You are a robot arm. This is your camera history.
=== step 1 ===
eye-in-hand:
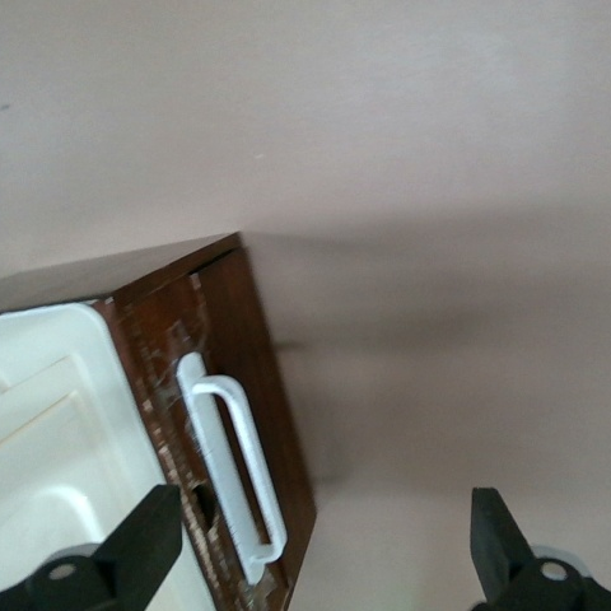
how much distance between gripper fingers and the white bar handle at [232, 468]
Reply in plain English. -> 26.5 cm from the fingertips.
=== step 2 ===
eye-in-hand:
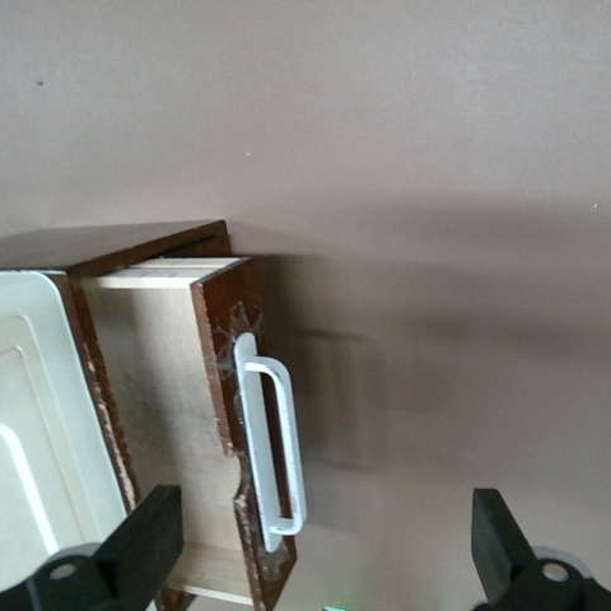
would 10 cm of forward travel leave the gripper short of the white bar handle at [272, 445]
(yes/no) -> yes
